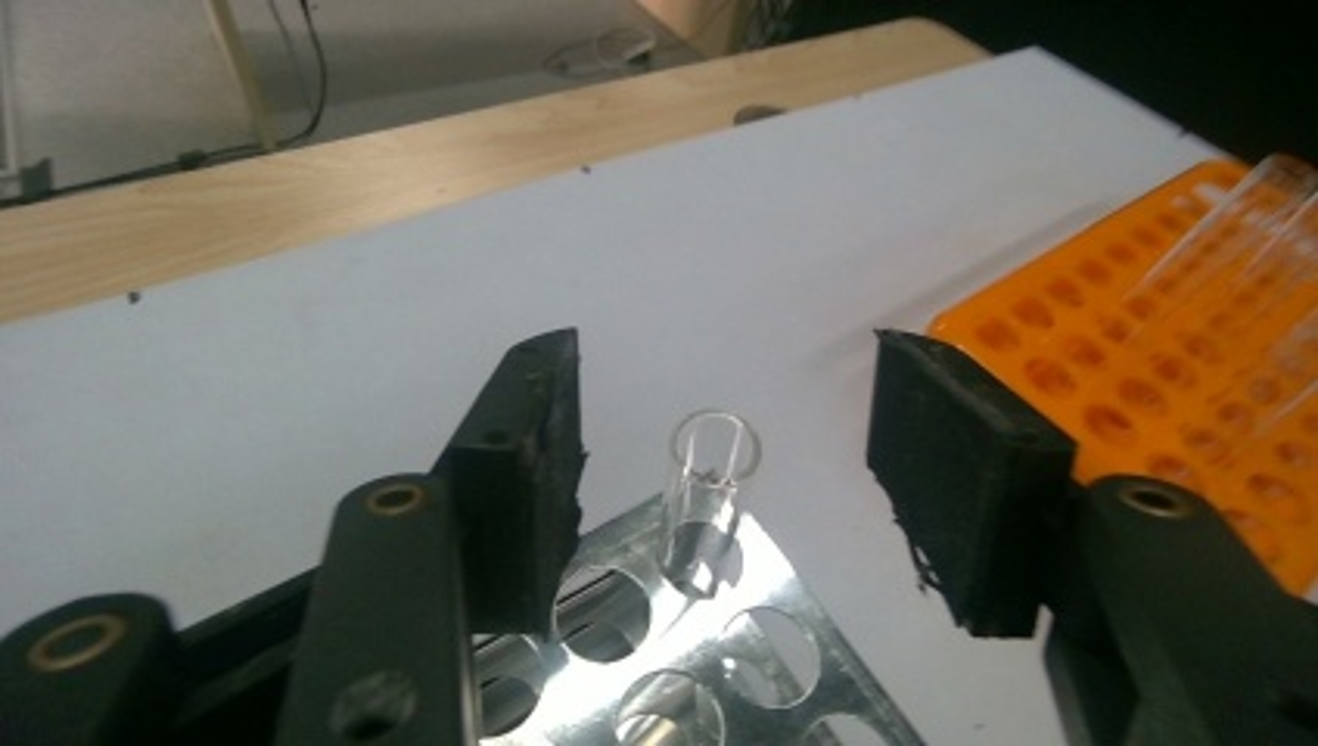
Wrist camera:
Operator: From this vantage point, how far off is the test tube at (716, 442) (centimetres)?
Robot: about 11cm
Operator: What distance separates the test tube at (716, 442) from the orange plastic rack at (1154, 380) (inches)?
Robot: about 8in
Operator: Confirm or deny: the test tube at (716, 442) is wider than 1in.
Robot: no
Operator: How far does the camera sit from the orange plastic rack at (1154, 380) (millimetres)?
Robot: about 226mm
